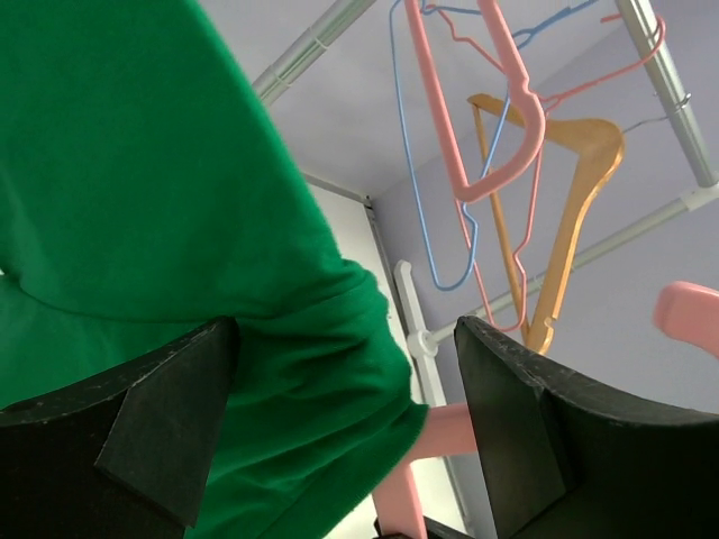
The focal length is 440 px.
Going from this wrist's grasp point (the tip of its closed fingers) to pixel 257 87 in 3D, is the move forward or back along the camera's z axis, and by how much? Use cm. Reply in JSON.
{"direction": "forward", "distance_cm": 23.2}

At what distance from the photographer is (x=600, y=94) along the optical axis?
2.316 feet

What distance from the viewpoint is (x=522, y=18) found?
63.2 centimetres

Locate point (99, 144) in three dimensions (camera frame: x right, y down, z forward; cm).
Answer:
(-8.5, -4.2, 14.0)

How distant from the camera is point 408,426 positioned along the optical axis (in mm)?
141

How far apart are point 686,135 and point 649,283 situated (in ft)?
0.789

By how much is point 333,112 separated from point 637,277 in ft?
1.748

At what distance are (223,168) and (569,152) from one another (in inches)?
29.29

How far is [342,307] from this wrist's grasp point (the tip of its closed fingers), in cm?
1.8

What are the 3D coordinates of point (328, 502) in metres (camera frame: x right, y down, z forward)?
(-0.012, 0.078, 0.150)

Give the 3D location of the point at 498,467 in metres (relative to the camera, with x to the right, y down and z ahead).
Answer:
(0.033, 0.046, 0.105)

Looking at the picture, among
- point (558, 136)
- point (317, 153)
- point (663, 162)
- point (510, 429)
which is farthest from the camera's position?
point (317, 153)

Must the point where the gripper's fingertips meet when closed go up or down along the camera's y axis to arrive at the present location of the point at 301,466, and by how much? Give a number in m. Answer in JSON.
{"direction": "down", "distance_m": 0.047}

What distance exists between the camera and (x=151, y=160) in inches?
5.42

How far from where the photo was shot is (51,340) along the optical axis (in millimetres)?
165

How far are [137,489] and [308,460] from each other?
0.070 meters

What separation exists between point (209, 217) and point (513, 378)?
0.101 meters

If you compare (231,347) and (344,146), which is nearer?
(231,347)

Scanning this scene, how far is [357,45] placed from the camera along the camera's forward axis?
0.610 metres

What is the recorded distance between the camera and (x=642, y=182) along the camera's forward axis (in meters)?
0.640

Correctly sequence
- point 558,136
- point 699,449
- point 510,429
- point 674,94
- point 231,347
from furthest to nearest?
point 558,136 → point 674,94 → point 231,347 → point 510,429 → point 699,449

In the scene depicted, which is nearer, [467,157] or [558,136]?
[558,136]

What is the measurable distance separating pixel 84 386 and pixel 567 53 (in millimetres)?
848

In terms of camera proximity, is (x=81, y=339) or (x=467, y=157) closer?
(x=81, y=339)

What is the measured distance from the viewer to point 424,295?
0.899m

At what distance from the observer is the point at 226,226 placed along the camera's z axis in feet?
0.452

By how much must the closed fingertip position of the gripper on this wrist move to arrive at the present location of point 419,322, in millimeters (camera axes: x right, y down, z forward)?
(115, 75, 699)
